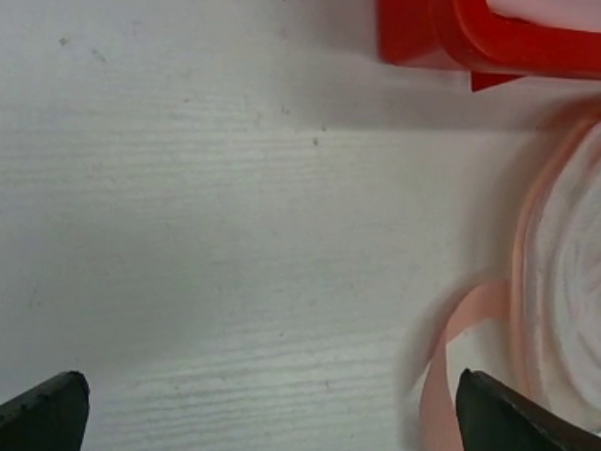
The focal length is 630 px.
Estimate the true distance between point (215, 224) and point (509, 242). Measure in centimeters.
14.4 cm
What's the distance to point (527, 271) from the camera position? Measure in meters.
0.275 m
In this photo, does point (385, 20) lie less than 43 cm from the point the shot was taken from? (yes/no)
yes
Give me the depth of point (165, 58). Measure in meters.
0.241 m
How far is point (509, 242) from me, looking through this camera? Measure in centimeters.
29.9 cm
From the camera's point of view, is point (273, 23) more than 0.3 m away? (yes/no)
no
